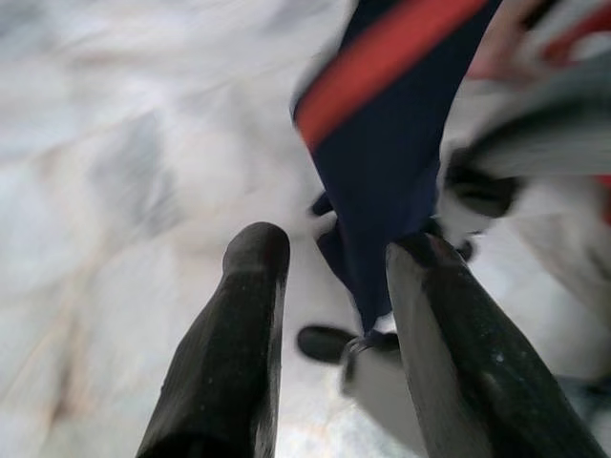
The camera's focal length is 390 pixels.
Query: Compute the depth of the surface at 547,281 in camera coordinates. (Unit: centimeters)
Result: Depth: 83 centimetres.
Query: Which has the larger depth value, the surface at 32,14 or the surface at 71,273?
Result: The farther one is the surface at 32,14.
Query: How far away does the surface at 471,190 sit from the point where this was shot, in centimeters?
Result: Its depth is about 45 centimetres.
Query: Could you estimate how far the surface at 287,432 is from the camera, in centimeters?
Result: I'd say 68 centimetres.
Query: I'd like the distance from the camera to the surface at 257,199. (Unit: centimeters)
Result: Roughly 78 centimetres from the viewpoint.
